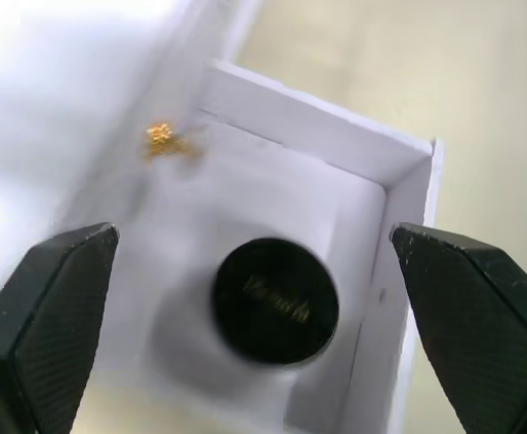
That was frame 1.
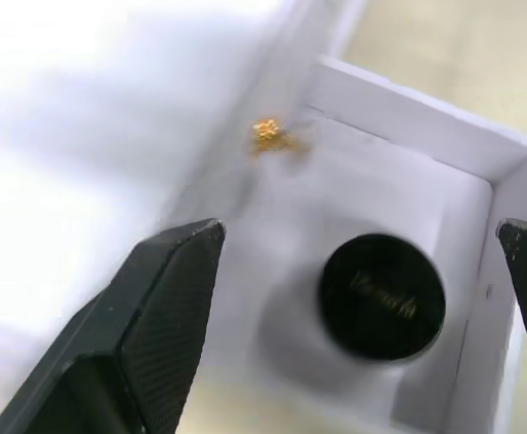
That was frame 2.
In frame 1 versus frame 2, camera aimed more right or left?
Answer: right
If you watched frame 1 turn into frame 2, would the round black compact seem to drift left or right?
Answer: right
